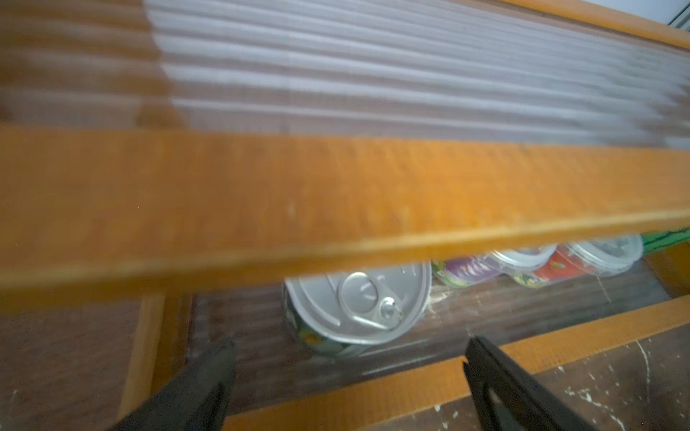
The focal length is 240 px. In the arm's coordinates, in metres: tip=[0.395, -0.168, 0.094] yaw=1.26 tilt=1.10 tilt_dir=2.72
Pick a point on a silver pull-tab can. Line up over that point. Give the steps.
Silver pull-tab can: pixel (358, 305)
Spot straight below the gripper: (348, 349)
Error right in the image ~ 0.006 m
Error up in the image ~ 0.018 m
Image right, in the arm's axes = (cos(yaw), sin(yaw)) = (cos(1.26), sin(1.26)) = (0.306, 0.952)
Image up, in the arm's axes = (-sin(yaw), cos(yaw)) = (-0.952, 0.306)
Move = error right * image right + error up * image up = 0.006 * (0.306, 0.952) + 0.018 * (-0.952, 0.306) = (-0.015, 0.011) m
Target = tip + move = (0.395, -0.168) + (-0.015, 0.011) = (0.380, -0.157) m
Distance to move = sqrt((-0.015)**2 + 0.011**2) = 0.019 m
Already lined up (within 0.02 m)? 0.019 < 0.02, so yes
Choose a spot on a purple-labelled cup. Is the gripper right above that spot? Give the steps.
Purple-labelled cup: pixel (466, 268)
Spot straight below the gripper: (348, 349)
Error right in the image ~ 0.089 m
Error up in the image ~ 0.053 m
Image right, in the arm's axes = (cos(yaw), sin(yaw)) = (cos(1.26), sin(1.26)) = (0.306, 0.952)
Image up, in the arm's axes = (-sin(yaw), cos(yaw)) = (-0.952, 0.306)
Move = error right * image right + error up * image up = 0.089 * (0.306, 0.952) + 0.053 * (-0.952, 0.306) = (-0.023, 0.101) m
Target = tip + move = (0.395, -0.168) + (-0.023, 0.101) = (0.372, -0.067) m
Distance to move = sqrt((-0.023)**2 + 0.101**2) = 0.104 m
Lined up (within 0.02 m)? 0.104 >= 0.02, so no
